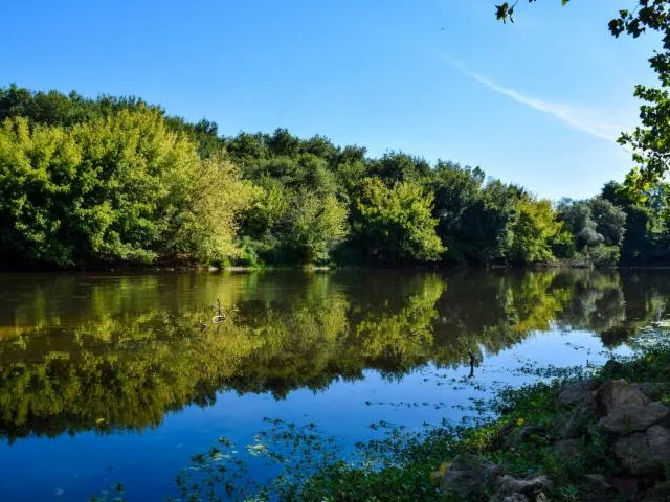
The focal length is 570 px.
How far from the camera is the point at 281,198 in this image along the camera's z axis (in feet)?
210

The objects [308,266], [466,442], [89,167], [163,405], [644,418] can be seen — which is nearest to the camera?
[644,418]

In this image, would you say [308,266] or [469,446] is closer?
[469,446]

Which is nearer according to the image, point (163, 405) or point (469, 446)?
point (469, 446)

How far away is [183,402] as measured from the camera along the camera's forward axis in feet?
41.2

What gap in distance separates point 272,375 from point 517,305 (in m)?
21.9

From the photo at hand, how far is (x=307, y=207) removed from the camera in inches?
2467

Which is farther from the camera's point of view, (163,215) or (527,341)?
(163,215)

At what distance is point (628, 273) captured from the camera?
75.0 m

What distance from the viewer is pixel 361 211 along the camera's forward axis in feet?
223

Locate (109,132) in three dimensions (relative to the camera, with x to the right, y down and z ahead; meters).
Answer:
(-19.19, -10.11, 48.51)

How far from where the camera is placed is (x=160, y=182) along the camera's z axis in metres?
49.2

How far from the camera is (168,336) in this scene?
19.9m

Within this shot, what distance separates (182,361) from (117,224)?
109 feet

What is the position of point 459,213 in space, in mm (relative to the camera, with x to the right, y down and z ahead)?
(15882, -4759, 73585)

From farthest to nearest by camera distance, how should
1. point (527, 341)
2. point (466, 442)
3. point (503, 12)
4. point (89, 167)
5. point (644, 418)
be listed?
point (89, 167) > point (527, 341) > point (466, 442) > point (503, 12) > point (644, 418)

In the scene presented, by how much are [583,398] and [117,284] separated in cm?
3315

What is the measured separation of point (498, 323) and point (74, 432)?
1955 cm

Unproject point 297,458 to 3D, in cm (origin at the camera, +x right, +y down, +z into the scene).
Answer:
(-59, 331, 913)

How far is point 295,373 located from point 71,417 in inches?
231

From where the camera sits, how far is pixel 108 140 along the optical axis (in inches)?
1864

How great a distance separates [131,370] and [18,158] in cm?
3451

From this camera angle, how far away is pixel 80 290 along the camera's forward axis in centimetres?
3281
